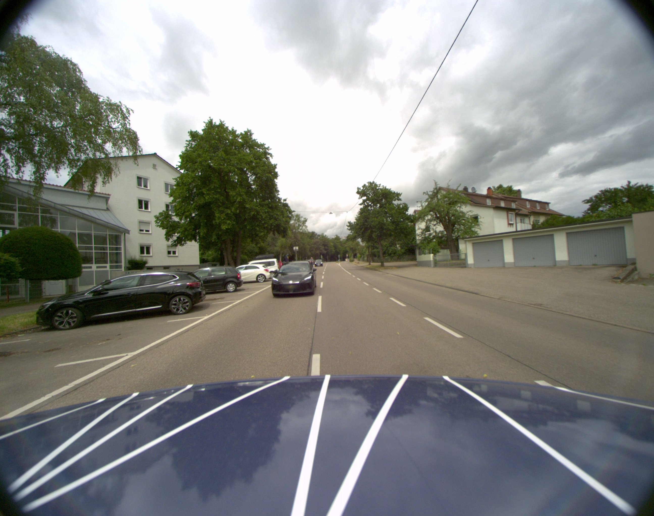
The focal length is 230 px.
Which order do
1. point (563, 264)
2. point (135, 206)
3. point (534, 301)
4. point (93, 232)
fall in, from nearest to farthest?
1. point (534, 301)
2. point (563, 264)
3. point (93, 232)
4. point (135, 206)

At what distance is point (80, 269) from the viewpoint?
1340cm

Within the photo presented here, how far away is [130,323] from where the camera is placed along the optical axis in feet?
23.3

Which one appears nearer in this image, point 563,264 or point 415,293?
point 415,293

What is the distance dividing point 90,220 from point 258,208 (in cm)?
1317

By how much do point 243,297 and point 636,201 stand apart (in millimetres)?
40360

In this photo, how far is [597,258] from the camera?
13.5 meters

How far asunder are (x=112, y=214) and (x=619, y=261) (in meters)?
39.4

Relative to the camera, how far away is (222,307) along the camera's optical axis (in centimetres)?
876

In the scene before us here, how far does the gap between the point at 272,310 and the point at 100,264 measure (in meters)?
25.1

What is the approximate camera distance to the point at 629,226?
12.3m

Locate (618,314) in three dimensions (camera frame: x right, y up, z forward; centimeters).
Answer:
(713, -132, 564)

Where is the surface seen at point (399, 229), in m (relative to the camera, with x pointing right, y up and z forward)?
(7.74, 3.33, 24.88)

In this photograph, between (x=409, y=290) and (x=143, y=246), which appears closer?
(x=409, y=290)

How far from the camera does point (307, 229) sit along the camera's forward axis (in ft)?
226

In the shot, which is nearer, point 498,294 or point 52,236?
point 498,294

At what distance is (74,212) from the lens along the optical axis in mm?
17718

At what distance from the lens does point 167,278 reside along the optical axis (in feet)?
23.7

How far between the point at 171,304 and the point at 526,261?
2096 cm

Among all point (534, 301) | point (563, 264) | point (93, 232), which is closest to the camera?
point (534, 301)

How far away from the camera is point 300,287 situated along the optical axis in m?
9.34

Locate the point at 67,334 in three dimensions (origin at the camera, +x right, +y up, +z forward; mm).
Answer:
(-6979, -1972, 6145)

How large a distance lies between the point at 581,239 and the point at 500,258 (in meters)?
4.37
